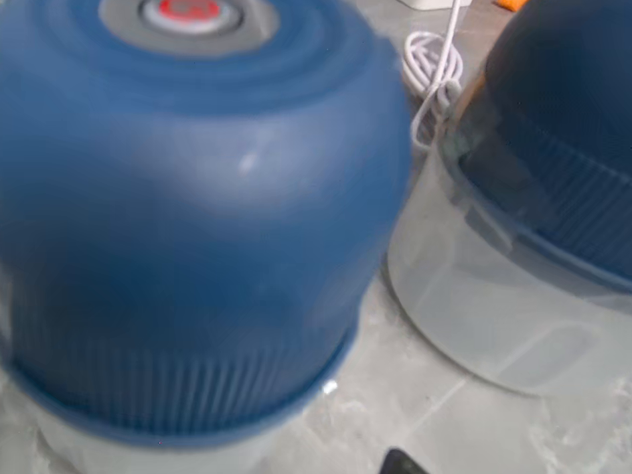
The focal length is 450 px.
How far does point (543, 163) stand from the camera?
0.145 m

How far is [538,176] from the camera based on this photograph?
146mm

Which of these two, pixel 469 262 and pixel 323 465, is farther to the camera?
pixel 469 262

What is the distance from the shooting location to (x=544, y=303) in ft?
0.540

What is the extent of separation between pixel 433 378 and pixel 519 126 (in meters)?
0.086

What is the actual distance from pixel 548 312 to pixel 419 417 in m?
0.050

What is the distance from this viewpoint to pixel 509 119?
0.492 ft

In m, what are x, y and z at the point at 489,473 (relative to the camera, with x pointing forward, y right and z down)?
(0.166, 0.050, 0.068)

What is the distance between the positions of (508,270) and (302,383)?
0.324ft

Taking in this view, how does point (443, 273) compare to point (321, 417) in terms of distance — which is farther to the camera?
point (443, 273)

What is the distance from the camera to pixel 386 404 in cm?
17.0

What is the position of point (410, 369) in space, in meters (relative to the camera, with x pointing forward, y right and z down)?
(0.183, 0.031, 0.044)

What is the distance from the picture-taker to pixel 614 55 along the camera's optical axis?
134mm

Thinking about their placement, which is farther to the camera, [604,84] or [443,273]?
[443,273]

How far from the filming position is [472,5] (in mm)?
475

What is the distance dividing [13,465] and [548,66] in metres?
0.181

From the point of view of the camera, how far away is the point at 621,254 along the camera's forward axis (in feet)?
0.478
